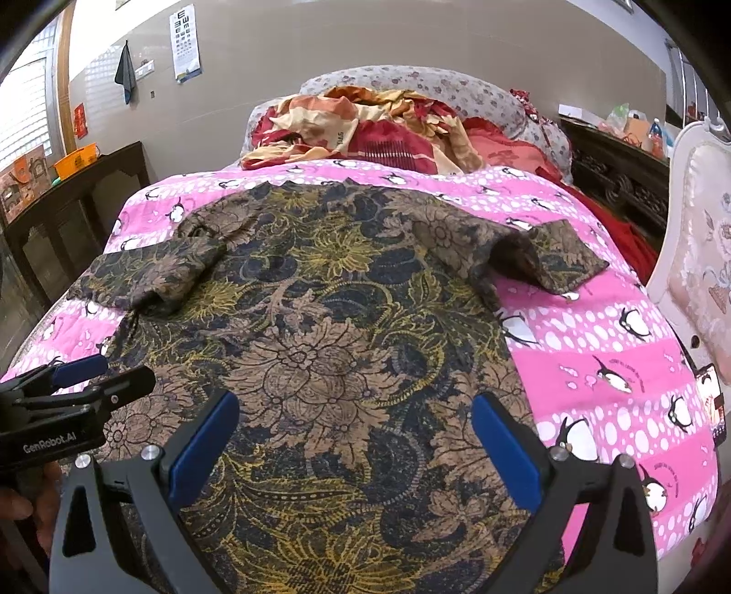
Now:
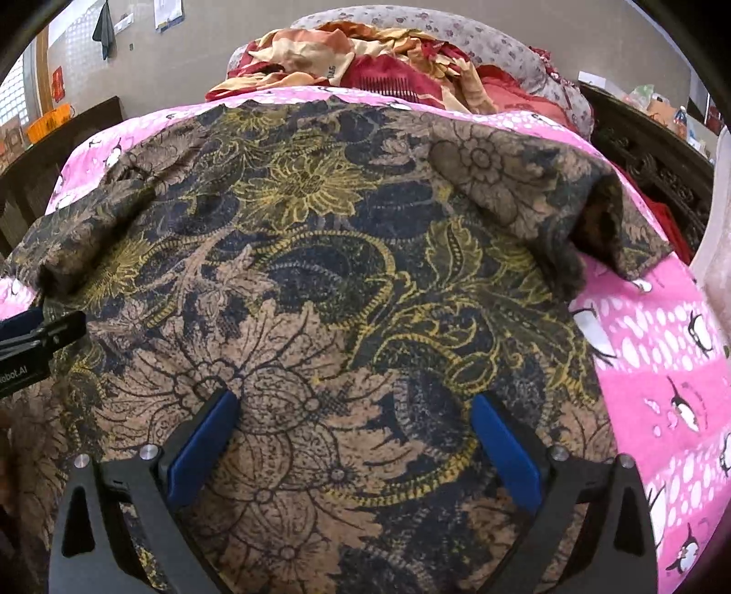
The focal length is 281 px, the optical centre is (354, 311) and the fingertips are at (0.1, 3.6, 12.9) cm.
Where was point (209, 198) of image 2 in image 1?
[276, 258]
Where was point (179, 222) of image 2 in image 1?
[260, 273]
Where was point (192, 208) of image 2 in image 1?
[267, 264]
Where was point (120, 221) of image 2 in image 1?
[206, 267]
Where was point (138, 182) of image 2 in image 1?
[211, 239]
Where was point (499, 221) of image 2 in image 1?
[453, 269]
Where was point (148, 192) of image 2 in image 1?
[222, 248]
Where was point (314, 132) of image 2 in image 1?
[339, 214]
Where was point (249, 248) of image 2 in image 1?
[311, 290]
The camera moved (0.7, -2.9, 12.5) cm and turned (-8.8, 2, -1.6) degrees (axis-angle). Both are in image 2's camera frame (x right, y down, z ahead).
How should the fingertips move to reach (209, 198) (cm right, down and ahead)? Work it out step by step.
Match in image 1: (276, 258)
Lens distortion: too large to triangulate
Estimated depth ≈ 17.5 cm
Right of the camera ≈ -10.7 cm
Down from the camera ≈ -8.3 cm
From the fingertips = (right, down, depth) - fingertips = (-10.7, -8.3, 17.5) - (0.1, 3.6, 12.9) = (-10.8, -11.9, 4.6) cm
Between the fingers? no
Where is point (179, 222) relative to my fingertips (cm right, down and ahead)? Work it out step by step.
Match in image 1: (260, 273)
Lens distortion: too large to triangulate
Estimated depth ≈ 16.0 cm
Right of the camera ≈ -12.1 cm
Down from the camera ≈ -6.1 cm
From the fingertips = (right, down, depth) - fingertips = (-12.1, -6.1, 16.0) - (0.1, 3.6, 12.9) = (-12.2, -9.7, 3.1) cm
Between the fingers? no
